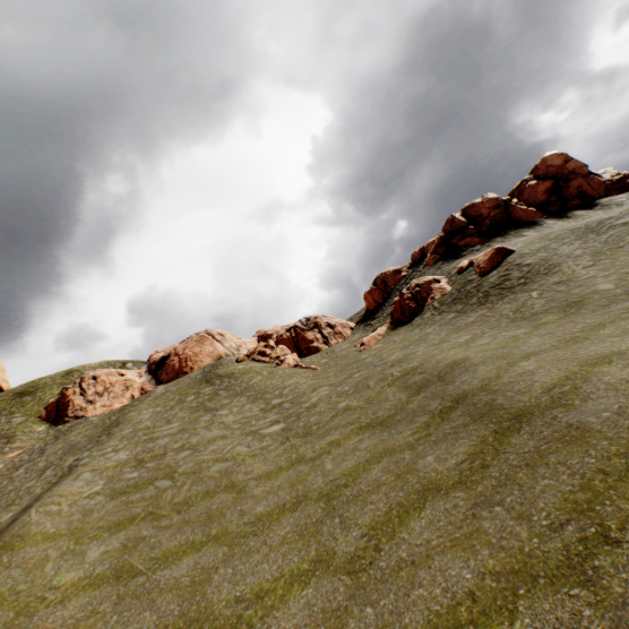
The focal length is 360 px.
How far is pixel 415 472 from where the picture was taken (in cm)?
1007

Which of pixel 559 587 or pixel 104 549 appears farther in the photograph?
pixel 104 549

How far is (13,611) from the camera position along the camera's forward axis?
10265 millimetres

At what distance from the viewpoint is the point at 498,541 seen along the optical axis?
669 centimetres

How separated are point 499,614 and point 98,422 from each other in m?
39.7

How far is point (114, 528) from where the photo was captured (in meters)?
13.9

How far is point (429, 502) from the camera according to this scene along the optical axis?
28.3 ft

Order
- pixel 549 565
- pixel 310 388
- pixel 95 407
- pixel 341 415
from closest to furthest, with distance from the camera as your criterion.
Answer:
pixel 549 565, pixel 341 415, pixel 310 388, pixel 95 407

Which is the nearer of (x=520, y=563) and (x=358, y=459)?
(x=520, y=563)

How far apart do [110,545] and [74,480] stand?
27.3 ft

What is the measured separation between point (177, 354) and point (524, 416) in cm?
4513

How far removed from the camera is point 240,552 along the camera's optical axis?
401 inches

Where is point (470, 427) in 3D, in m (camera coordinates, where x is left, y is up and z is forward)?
(-4.37, -3.16, 10.63)

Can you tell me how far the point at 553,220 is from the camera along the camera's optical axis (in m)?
34.4

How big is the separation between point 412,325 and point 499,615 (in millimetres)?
25422

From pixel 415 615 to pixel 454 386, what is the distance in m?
8.72

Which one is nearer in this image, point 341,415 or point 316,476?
point 316,476

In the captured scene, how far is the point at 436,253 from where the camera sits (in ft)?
128

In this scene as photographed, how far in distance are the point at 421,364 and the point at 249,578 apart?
12346mm

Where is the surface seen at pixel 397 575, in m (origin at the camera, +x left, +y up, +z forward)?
(-1.56, -4.93, 7.21)

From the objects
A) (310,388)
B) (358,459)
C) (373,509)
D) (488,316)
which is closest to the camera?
(373,509)

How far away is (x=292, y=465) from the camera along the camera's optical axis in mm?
14633

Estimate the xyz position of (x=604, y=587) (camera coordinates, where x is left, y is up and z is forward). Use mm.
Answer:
(-3774, -3556, 5096)
